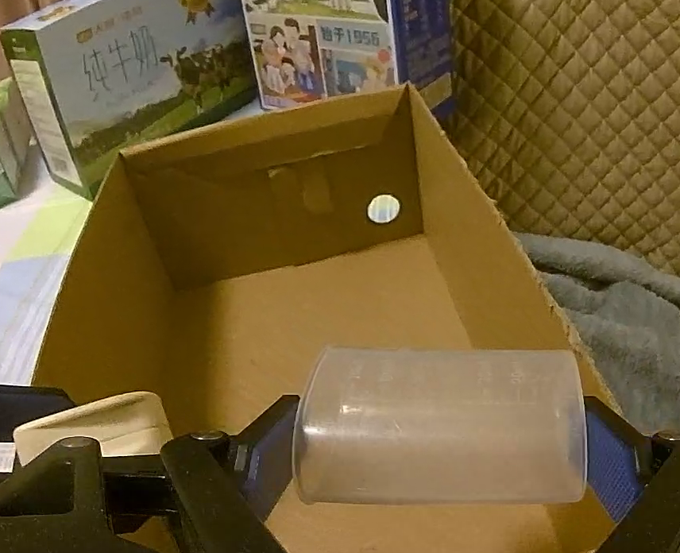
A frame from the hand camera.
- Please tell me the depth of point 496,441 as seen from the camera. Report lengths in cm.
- 12.2 cm
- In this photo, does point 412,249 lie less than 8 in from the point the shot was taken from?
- no
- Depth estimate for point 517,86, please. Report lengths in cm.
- 64.9 cm
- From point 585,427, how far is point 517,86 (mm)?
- 608 mm
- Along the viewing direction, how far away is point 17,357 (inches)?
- 17.7 in
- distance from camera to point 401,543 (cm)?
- 28.5 cm
